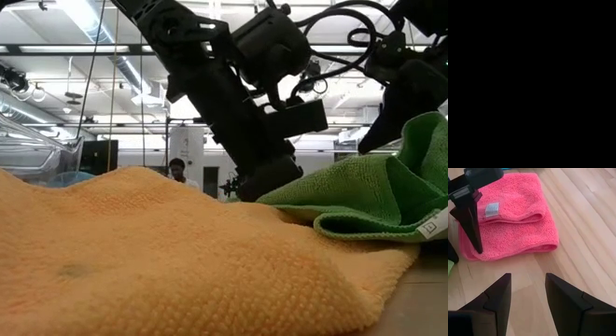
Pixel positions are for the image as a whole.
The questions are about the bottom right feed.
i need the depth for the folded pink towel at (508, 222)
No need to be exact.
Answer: about 24 centimeters
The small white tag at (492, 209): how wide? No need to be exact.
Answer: about 2 centimeters
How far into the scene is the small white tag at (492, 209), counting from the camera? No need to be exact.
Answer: about 23 centimeters
